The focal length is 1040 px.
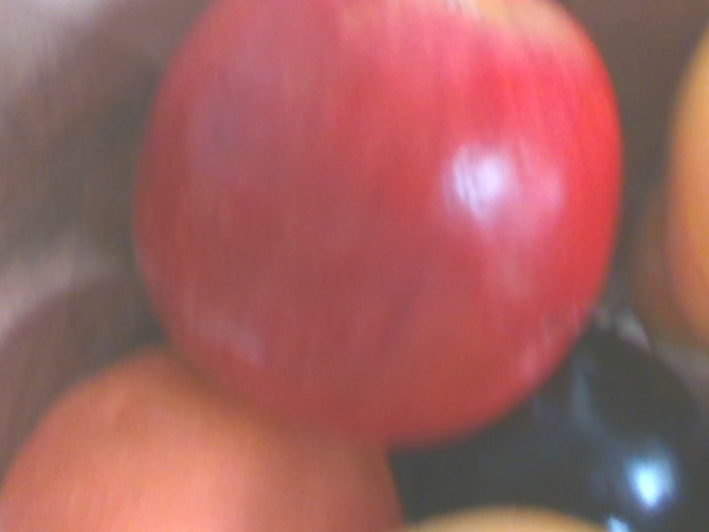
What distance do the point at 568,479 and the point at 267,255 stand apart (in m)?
0.063

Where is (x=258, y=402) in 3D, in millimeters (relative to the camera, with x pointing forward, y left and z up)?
(160, 15, -21)

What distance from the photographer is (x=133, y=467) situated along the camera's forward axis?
15.6 cm

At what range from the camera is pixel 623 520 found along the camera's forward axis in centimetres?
16.9

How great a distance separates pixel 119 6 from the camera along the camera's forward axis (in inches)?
6.83

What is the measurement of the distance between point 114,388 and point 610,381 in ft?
0.268

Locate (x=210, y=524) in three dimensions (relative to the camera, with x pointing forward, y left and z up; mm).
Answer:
(154, 21, -38)

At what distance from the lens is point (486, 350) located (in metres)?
0.153

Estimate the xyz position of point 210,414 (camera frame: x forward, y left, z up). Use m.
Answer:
(0.160, 0.022, -0.023)

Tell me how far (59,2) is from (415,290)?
77 millimetres

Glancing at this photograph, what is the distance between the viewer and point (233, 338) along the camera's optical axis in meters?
0.153

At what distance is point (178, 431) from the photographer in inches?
6.23

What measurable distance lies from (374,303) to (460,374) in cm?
1.8

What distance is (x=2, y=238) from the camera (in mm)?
181

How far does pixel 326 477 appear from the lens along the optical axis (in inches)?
6.33

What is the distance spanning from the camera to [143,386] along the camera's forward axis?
0.164 meters

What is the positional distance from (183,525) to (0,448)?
0.175ft
